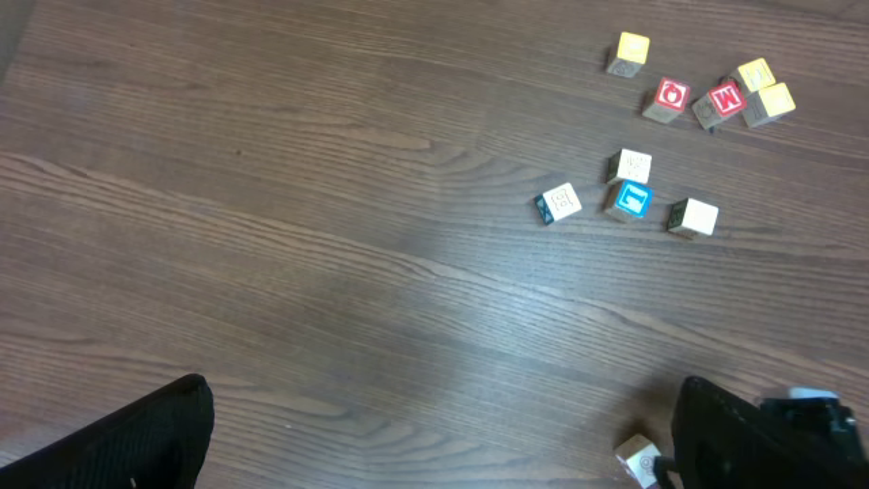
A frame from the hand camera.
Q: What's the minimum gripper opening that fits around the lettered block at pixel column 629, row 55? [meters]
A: 0.036 meters
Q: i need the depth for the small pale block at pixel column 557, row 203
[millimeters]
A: 428 millimeters
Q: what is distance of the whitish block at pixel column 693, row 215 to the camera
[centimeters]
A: 42.8 centimeters
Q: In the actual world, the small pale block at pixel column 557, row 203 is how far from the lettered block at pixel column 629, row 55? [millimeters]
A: 175 millimeters
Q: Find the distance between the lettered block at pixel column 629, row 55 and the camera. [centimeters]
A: 45.0 centimeters
